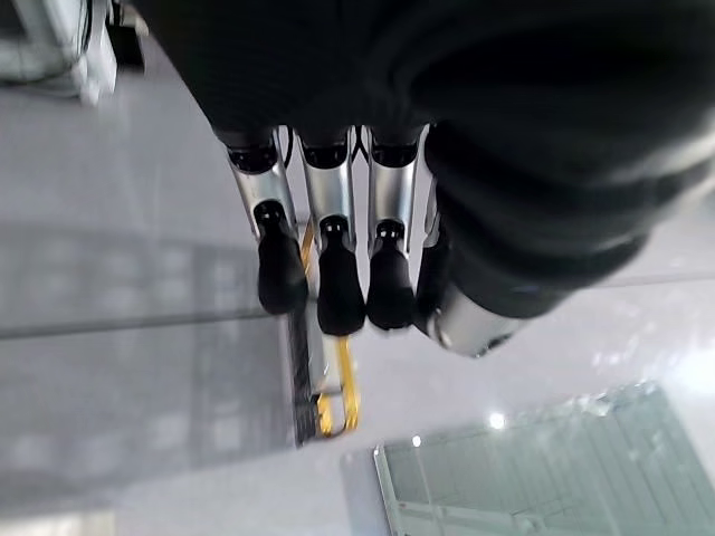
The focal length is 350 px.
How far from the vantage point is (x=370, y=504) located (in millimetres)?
446

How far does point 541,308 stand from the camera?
8.8 centimetres

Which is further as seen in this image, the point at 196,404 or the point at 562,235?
the point at 196,404

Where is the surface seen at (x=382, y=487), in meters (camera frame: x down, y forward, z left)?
(0.259, 0.458, -0.024)

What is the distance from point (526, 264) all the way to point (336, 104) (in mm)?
52

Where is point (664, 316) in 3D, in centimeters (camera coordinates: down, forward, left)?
(6.6, 84.7, -72.7)

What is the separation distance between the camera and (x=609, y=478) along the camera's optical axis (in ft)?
1.927

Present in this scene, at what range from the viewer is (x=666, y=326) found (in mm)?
832

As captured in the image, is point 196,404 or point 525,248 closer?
point 525,248

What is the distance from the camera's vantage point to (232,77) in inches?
2.69

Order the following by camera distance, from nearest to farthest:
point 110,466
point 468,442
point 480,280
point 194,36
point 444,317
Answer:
point 194,36, point 480,280, point 444,317, point 110,466, point 468,442

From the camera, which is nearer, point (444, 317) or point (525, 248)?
point (525, 248)

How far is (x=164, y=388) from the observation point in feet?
1.409

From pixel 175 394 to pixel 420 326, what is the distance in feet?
1.346

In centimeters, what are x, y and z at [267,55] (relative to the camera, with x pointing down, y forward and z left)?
(-4.2, 6.2, 1.7)

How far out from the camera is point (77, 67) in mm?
511

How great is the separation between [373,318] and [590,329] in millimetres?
760

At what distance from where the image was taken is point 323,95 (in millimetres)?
71

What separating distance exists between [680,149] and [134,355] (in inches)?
20.23

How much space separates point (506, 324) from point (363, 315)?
0.051 m

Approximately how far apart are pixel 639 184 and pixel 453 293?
0.049 m

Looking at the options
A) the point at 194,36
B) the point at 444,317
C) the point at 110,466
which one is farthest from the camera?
the point at 110,466

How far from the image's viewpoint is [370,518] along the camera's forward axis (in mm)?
439
